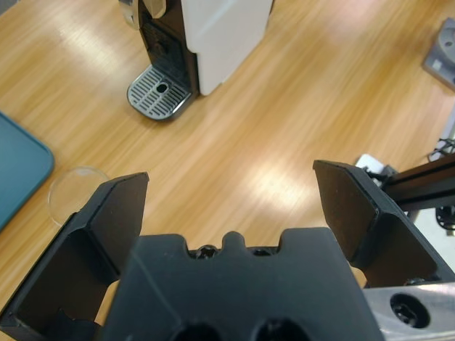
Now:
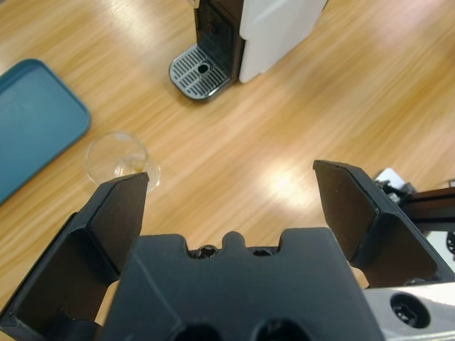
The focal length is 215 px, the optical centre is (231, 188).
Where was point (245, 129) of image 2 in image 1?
[216, 140]
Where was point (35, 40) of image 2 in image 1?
out of view
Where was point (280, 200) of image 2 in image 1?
[264, 205]
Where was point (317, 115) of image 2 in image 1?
[285, 114]
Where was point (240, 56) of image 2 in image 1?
[195, 69]
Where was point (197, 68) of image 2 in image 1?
[156, 89]
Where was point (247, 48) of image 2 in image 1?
[199, 61]
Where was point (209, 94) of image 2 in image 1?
[172, 112]
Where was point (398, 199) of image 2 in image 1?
[379, 183]
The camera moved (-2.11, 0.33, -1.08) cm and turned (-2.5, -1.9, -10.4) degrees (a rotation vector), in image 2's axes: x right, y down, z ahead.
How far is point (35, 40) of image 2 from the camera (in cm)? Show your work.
Match in image 1: out of view, so can't triangulate
Depth by eye ≈ 34.8 cm
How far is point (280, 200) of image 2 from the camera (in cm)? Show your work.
Match in image 1: (264, 205)
Lens distortion: small
Without the rotation = (264, 205) rotated by (2.5, 1.9, 10.4) degrees = (268, 202)
Disparity in x = 268 − 280 = -12 px
Pixels from centre = 268 − 231 = 37 px
Depth = (focal length × move right − pixels from centre × move ahead) ÷ disparity = (215 × (-2.11) − 37 × (-1.08)) ÷ (-12) = (-453.65 − (-39.96)) ÷ (-12) = -413.69 ÷ (-12) = 34.5 cm
